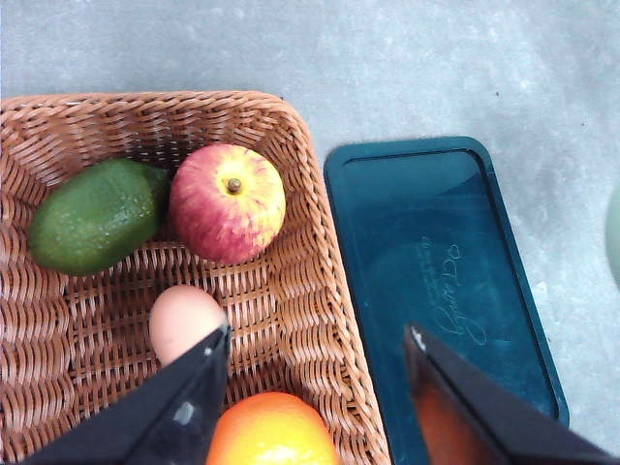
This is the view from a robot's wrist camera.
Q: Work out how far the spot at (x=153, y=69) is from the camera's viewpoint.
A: roughly 34.3 cm
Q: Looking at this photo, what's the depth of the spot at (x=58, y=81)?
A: roughly 31.8 cm
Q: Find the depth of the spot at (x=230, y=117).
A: roughly 29.5 cm
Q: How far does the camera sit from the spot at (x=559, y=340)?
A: roughly 39.6 cm
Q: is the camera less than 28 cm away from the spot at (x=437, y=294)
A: no
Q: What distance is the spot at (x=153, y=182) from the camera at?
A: roughly 26.5 cm
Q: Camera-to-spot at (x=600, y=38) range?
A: roughly 53.0 cm
